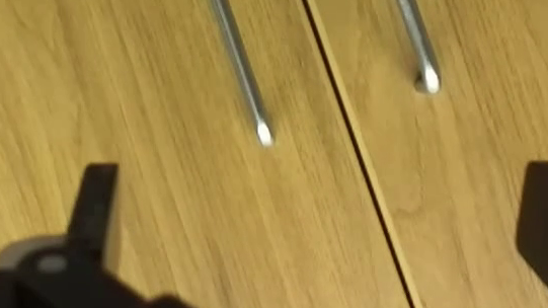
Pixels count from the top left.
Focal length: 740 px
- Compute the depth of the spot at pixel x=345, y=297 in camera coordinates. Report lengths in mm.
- approximately 375 millimeters
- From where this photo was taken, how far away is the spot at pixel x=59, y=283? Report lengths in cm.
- approximately 10.9 centimeters
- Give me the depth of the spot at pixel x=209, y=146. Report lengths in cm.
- approximately 36.9 centimeters
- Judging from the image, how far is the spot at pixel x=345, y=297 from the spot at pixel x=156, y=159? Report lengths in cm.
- approximately 11.4 centimeters
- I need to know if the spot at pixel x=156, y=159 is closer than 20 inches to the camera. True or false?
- true
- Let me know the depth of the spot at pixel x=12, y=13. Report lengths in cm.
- approximately 36.3 centimeters
